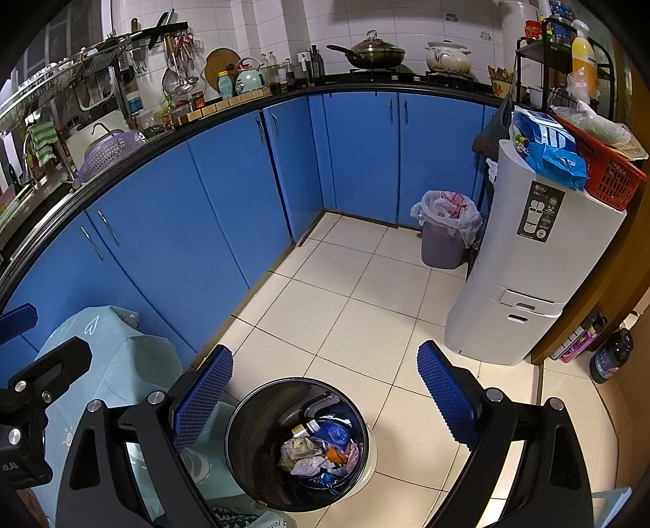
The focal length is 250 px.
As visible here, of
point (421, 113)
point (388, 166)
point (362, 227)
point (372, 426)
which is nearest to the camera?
point (372, 426)

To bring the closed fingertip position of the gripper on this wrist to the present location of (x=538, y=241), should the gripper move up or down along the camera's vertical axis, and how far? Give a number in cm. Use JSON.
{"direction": "up", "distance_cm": 11.2}

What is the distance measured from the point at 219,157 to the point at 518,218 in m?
0.892

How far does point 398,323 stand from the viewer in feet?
3.106

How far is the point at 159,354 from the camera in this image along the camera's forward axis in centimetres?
35.4

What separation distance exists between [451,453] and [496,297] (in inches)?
20.06

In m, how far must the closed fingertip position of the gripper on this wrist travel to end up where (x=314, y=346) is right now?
0.828

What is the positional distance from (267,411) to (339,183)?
1.221 meters

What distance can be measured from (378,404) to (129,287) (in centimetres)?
86.1

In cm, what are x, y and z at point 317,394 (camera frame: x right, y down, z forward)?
(-1.2, 21.3, 41.5)

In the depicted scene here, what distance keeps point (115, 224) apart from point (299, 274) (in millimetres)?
853

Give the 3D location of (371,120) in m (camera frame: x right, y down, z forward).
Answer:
(0.218, -0.717, 0.981)

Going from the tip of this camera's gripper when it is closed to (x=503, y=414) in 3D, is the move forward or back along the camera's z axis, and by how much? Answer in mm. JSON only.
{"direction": "back", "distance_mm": 73}

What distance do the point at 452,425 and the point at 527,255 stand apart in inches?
22.42

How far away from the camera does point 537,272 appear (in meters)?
0.446

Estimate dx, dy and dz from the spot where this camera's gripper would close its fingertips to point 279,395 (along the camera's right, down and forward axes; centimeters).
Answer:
(-8.1, 17.7, 27.7)

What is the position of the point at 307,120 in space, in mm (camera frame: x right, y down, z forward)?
(-88, -789, 1086)

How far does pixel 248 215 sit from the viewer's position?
966 millimetres

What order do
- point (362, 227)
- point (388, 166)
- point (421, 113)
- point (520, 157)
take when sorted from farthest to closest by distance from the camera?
point (362, 227), point (388, 166), point (421, 113), point (520, 157)

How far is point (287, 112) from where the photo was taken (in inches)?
36.76

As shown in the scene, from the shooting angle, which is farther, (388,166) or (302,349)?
(388,166)

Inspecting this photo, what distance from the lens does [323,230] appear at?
143.2 cm

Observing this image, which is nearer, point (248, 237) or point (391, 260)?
point (248, 237)

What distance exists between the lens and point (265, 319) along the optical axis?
3.399 ft

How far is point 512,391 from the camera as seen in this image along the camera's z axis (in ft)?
2.134

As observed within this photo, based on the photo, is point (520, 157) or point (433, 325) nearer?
point (520, 157)

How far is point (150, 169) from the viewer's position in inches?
20.84
